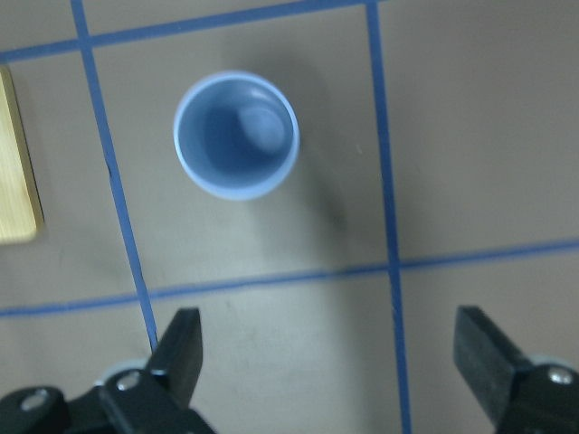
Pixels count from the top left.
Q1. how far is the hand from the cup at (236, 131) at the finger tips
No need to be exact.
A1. 241mm

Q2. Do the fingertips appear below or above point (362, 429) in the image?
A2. above

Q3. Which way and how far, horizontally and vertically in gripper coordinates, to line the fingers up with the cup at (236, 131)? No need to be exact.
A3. 68mm to the left and 67mm up

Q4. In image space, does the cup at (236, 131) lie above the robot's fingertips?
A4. yes

